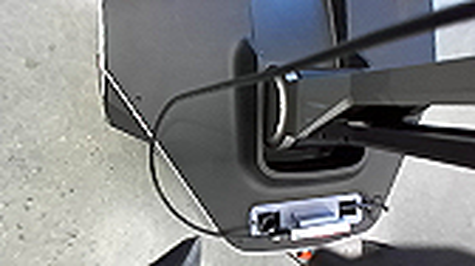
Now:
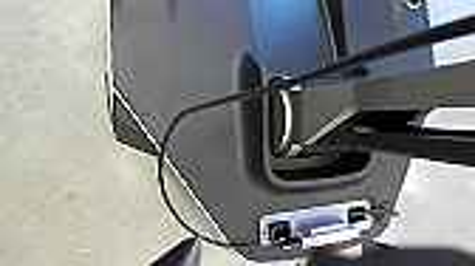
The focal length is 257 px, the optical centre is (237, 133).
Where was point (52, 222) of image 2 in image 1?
[27, 99]
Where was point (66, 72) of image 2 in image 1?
out of view
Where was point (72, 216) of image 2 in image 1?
[48, 97]
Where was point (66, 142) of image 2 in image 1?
[52, 20]
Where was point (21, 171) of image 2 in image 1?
[1, 40]
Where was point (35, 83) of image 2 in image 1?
out of view
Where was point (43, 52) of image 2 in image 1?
out of view
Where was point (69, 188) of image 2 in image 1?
[49, 67]
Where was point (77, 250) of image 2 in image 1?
[50, 134]
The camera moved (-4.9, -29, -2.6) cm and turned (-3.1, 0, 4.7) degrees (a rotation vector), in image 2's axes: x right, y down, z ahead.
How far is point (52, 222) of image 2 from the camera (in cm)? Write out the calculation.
Same point in image 1: (27, 99)
Lens distortion: small
With the camera's turn undone = (27, 99) rotated by (3.1, 0, -4.7) degrees = (23, 102)
Shift in y = 102 - 222 = -120 px
Pixels from centre = 102 - 133 = -31 px
Depth = (focal length * move down - pixels from centre * move ahead) / shift = (257 * (-29) - (-31) * (-2.6)) / (-120) = (-7453 - 80.6) / (-120) = -7533.6 / (-120) = 62.8 cm
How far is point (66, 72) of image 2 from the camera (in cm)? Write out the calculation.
Same point in image 1: out of view, so can't triangulate
Estimated depth: about 61.6 cm
